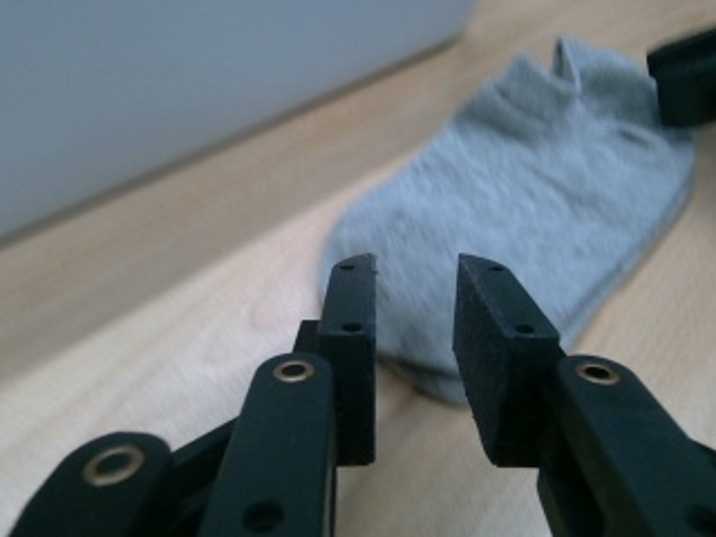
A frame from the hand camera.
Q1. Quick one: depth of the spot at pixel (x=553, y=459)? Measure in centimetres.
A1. about 6.6 centimetres

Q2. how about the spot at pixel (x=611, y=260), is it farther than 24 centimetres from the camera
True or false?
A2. false

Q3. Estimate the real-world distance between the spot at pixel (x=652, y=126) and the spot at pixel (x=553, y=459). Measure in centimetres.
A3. about 18.3 centimetres

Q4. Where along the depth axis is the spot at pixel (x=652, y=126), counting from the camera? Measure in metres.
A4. about 0.197 metres

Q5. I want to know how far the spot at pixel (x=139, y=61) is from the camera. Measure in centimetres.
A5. about 13.6 centimetres

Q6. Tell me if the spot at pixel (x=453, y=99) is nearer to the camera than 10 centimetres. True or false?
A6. false

